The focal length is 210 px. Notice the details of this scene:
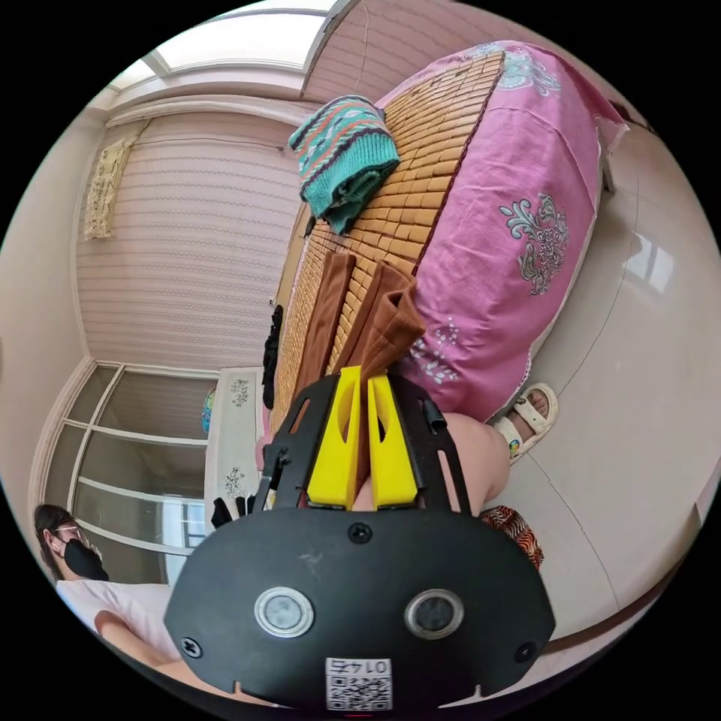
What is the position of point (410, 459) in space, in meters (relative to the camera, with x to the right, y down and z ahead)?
(0.017, 0.032, 0.069)

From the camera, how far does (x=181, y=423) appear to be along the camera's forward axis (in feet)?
6.461

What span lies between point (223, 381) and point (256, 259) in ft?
3.827

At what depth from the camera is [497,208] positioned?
0.430 feet

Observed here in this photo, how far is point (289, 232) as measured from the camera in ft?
4.694

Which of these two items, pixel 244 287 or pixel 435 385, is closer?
pixel 435 385

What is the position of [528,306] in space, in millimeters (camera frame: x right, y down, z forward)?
(182, -66, 183)

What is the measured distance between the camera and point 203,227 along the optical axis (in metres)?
1.102

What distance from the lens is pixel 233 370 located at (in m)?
1.920

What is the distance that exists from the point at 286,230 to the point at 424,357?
1751 millimetres

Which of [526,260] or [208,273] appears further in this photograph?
[208,273]

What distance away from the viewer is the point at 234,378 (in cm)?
184.5

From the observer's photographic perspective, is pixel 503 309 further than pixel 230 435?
No

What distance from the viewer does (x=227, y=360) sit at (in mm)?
1897

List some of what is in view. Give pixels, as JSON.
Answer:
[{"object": "brown long pants", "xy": [390, 323]}]

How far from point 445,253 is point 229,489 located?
1.617 metres

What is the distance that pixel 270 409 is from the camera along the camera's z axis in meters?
1.374

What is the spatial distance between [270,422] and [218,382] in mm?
884
